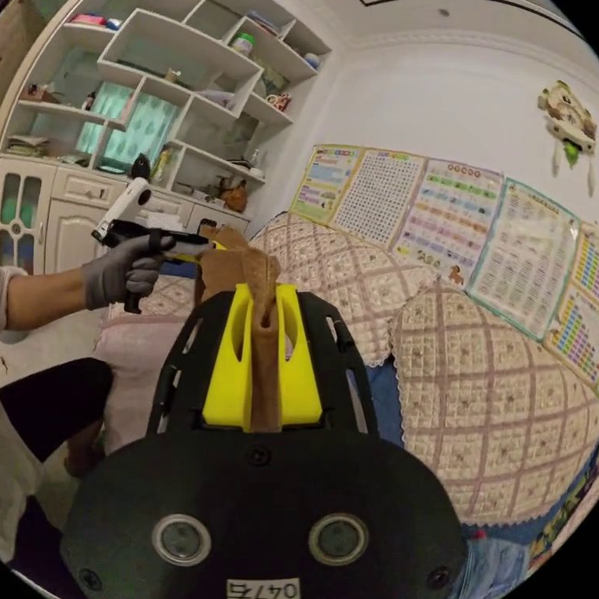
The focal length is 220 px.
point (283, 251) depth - 122.5 cm.
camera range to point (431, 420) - 60.1 cm.
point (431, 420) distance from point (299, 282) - 79.5 cm.
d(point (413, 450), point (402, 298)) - 56.2 cm.
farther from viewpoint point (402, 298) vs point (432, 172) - Point (432, 172).
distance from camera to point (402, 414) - 65.5 cm.
